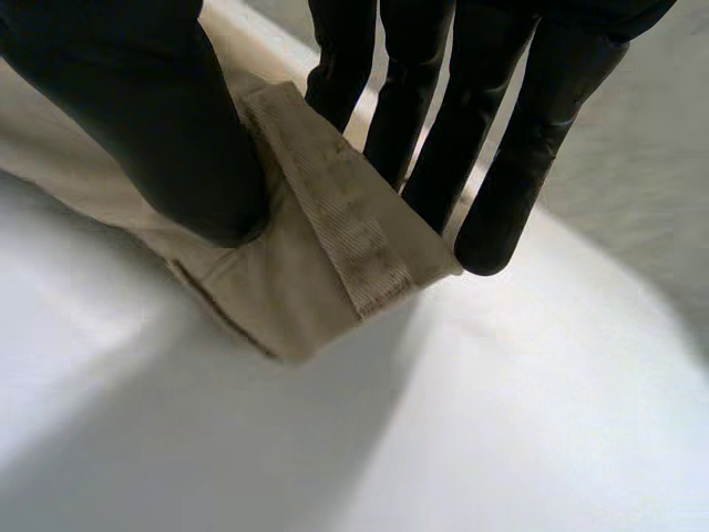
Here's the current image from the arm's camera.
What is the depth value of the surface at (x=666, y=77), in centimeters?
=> 48.6 cm
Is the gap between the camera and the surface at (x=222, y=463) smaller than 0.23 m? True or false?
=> true
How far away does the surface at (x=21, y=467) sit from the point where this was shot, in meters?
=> 0.109 m
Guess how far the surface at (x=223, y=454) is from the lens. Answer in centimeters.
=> 13.6 cm
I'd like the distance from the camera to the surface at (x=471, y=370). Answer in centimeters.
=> 22.8 cm
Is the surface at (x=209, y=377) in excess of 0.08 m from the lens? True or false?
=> true
